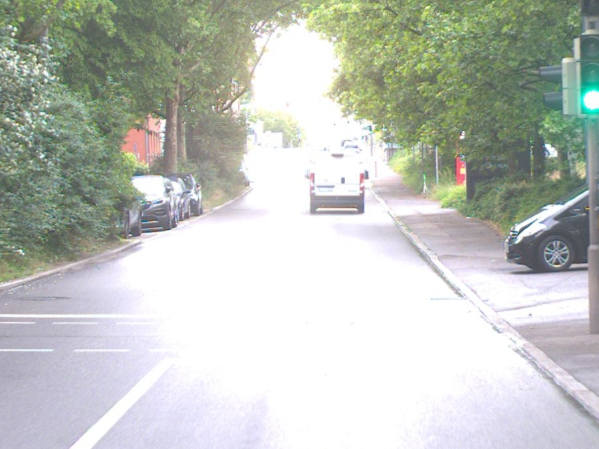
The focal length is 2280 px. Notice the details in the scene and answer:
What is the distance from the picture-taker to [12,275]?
33.6 m

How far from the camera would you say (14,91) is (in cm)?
3418

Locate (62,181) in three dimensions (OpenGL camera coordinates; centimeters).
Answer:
(-389, 70, -3754)

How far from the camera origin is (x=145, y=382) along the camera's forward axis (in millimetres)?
17643

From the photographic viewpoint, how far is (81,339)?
887 inches

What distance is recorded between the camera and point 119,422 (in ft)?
48.9

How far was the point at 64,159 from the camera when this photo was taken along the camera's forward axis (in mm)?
37756

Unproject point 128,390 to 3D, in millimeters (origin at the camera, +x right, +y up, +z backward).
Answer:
(-1273, -1236, -17063)

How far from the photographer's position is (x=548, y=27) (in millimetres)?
44406

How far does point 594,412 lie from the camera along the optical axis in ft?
51.4

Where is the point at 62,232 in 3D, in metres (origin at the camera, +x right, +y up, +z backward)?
(-3.93, -0.14, -37.91)

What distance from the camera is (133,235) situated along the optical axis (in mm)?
52785
